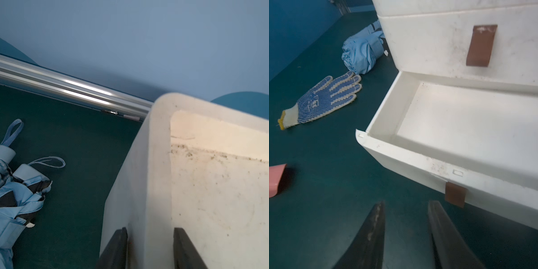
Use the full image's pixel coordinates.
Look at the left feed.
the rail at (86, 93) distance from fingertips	12.9in
